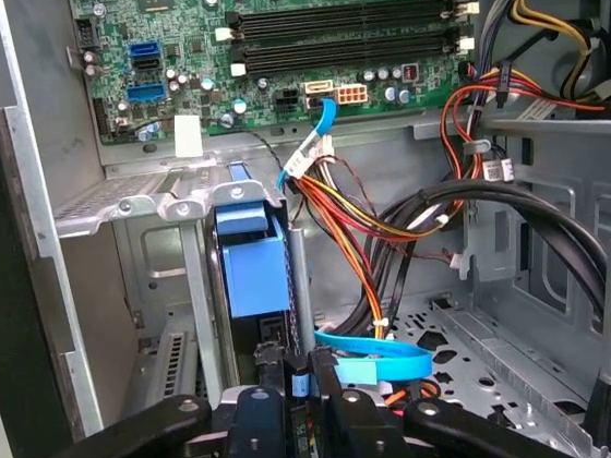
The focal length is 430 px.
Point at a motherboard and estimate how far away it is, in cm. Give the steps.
Pixel: (234, 33)
Edges: (78, 41), (470, 41)
Size in the image = 470 - 78 = 392 px
Actual size ≈ 23.9 cm
Distance = focal length × actual size / size in the image = 430 × 23.9 / 392 = 26.2 cm
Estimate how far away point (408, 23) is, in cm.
27.4
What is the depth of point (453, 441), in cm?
9.7
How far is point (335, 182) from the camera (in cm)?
28.9
